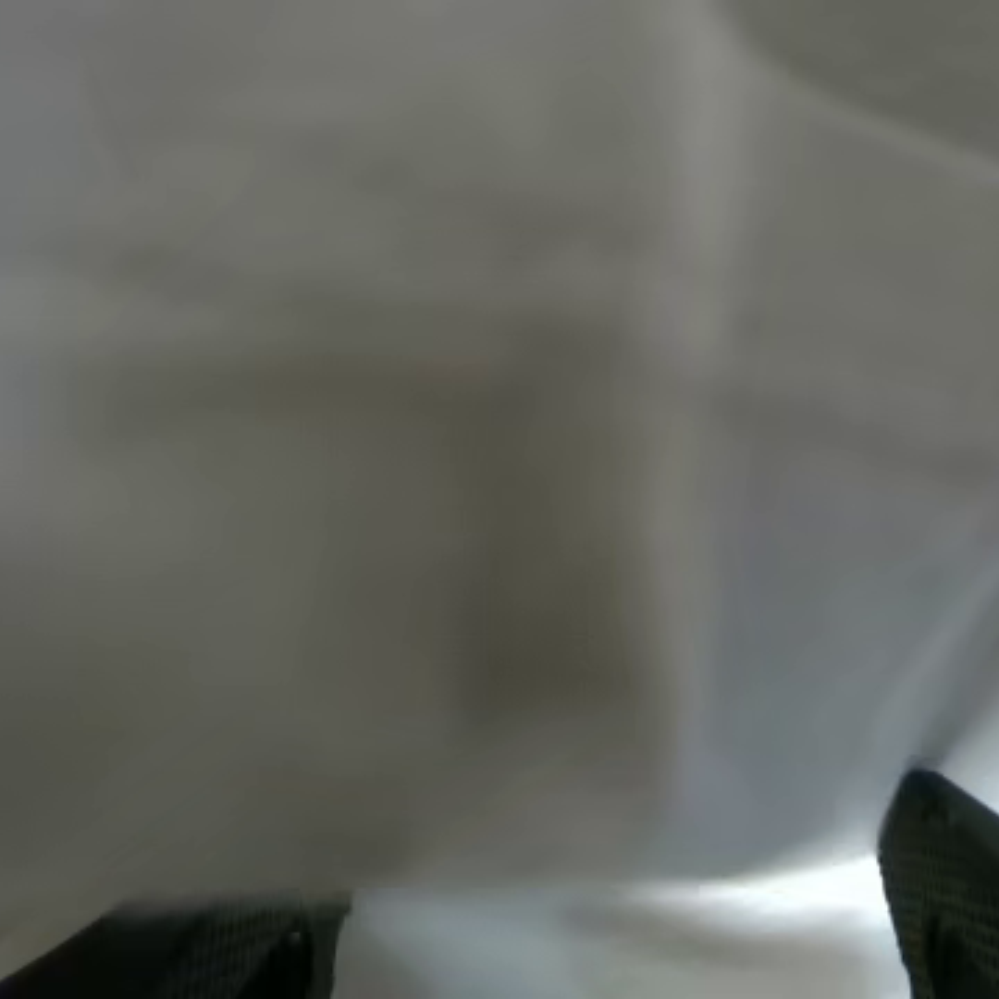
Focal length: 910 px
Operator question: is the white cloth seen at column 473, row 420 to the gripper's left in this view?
yes
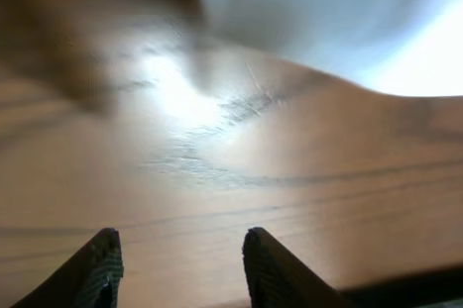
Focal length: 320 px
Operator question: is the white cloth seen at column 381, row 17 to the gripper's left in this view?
no
